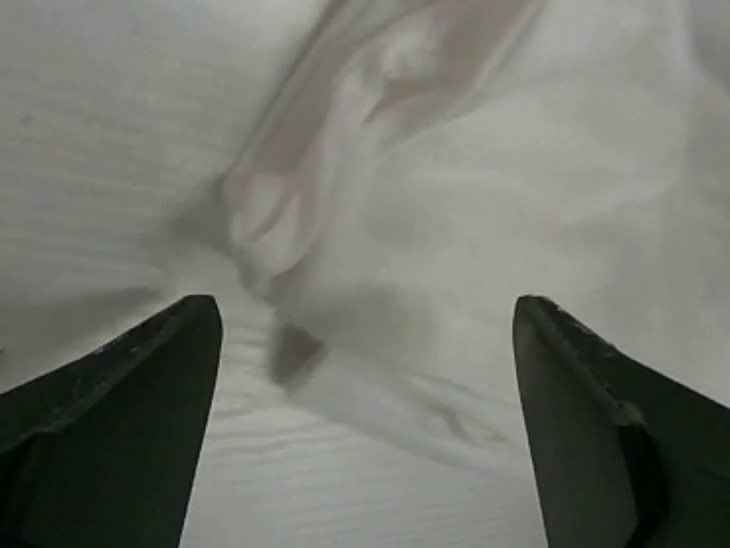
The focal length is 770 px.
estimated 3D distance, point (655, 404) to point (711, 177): 7.0 in
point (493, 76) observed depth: 6.4 in
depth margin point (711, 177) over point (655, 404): 6.0 in
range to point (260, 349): 6.8 in
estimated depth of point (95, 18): 5.2 in
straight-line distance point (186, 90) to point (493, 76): 2.5 in
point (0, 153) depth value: 5.2 in
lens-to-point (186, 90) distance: 5.7 in
